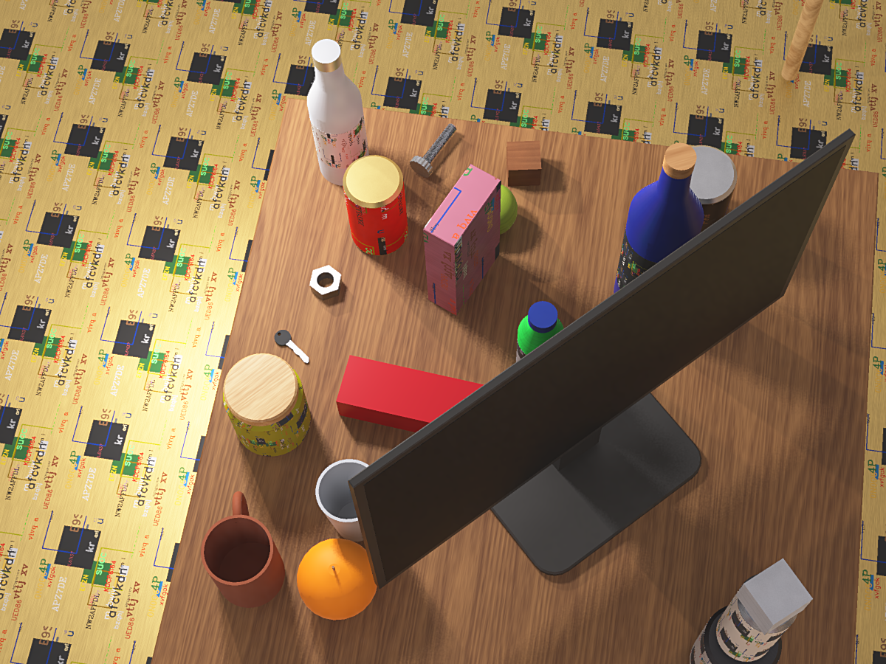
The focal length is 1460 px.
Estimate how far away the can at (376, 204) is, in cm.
161.1
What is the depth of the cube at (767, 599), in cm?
124.1
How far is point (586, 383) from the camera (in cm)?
132.5
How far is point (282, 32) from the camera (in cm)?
267.9
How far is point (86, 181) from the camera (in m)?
2.561
